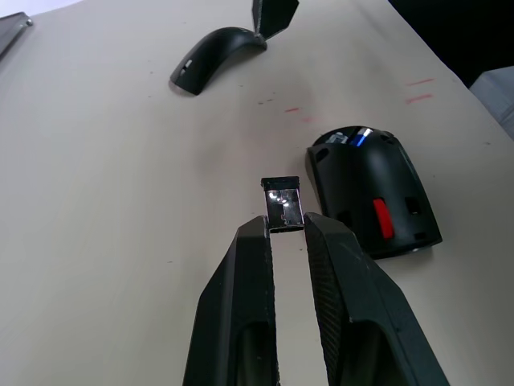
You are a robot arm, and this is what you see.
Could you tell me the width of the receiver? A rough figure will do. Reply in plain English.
Best guess: 0.01 meters.
